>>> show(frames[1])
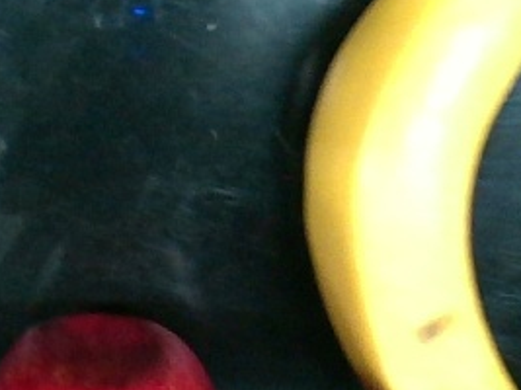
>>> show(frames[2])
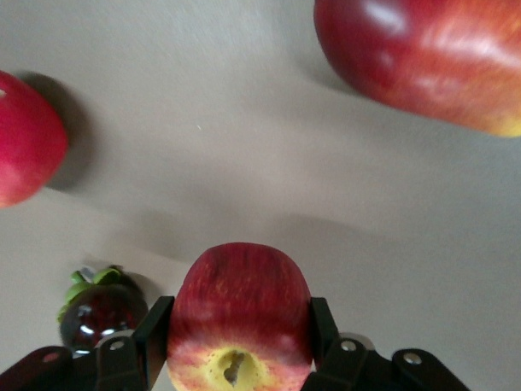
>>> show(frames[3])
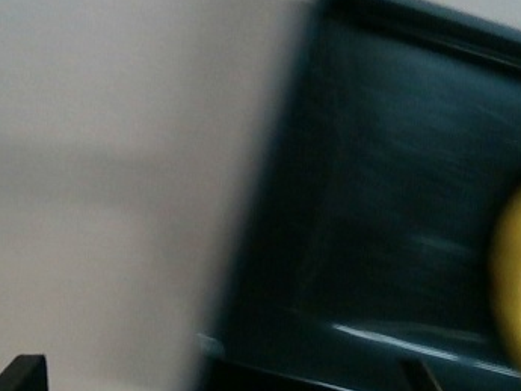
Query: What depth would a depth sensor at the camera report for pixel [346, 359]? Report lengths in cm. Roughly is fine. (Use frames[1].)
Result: Its depth is about 23 centimetres.
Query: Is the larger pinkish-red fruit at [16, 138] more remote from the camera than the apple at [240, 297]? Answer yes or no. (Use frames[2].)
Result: Yes
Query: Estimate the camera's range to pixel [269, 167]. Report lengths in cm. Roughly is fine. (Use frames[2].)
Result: About 22 centimetres from the camera.
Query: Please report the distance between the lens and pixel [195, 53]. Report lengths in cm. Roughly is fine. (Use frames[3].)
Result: The camera is 30 centimetres from pixel [195, 53].
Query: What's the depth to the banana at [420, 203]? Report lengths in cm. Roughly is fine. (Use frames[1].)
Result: 19 centimetres from the camera.
